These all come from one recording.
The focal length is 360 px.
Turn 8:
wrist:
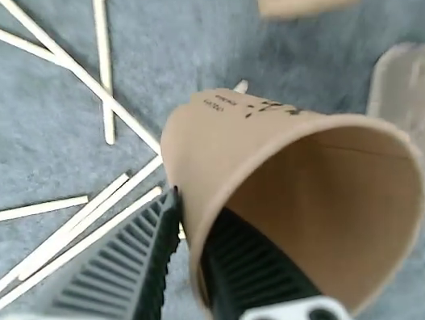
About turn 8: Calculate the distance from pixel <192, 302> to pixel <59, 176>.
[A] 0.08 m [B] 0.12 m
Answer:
B
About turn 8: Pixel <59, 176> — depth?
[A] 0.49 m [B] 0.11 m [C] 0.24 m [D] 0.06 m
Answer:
C
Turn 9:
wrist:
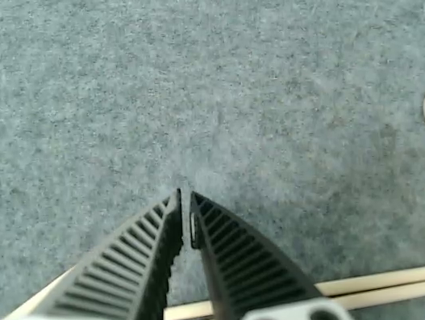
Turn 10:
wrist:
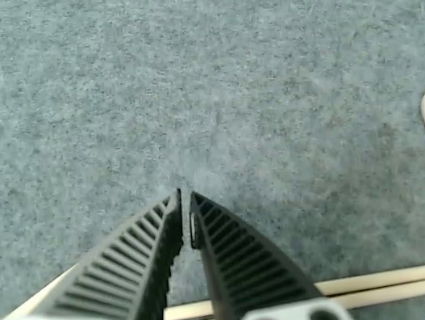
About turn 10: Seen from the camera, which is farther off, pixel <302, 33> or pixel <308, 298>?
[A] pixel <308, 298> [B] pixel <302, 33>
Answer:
B
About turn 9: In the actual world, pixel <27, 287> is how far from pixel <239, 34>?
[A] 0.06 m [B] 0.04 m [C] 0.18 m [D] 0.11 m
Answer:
C
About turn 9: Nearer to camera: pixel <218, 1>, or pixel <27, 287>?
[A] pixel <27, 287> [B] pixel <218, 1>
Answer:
A
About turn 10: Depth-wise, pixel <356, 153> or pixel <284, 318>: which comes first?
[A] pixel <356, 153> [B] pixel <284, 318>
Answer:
B
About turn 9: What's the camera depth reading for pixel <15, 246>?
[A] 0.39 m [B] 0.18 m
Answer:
B
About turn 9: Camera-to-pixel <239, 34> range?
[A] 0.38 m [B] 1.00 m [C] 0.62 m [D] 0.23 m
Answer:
D
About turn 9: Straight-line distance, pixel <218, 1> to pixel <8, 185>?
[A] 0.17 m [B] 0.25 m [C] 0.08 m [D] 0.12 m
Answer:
A
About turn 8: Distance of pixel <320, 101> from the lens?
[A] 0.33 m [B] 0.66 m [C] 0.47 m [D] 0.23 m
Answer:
D
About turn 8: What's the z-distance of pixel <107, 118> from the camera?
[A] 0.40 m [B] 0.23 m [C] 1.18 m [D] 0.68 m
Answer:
B
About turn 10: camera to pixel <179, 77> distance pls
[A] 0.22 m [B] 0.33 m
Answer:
A
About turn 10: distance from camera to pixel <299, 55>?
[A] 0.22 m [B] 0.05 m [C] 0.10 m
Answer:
A
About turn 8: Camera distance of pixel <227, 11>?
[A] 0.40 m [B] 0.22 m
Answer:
B
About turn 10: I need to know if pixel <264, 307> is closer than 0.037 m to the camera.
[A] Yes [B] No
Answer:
B
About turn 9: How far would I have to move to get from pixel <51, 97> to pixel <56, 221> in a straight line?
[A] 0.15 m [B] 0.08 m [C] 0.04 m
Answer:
B
